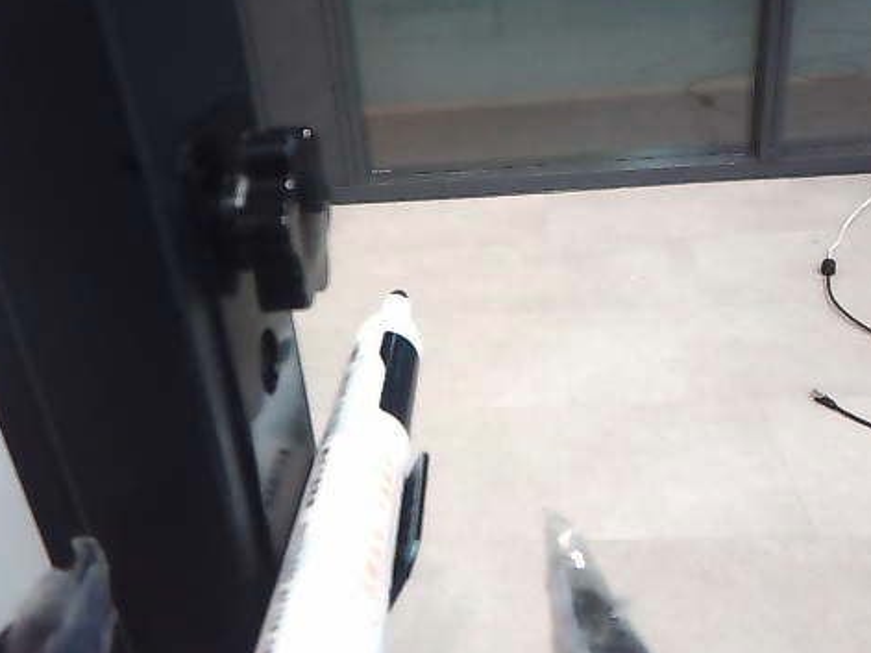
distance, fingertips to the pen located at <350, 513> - 21 millimeters
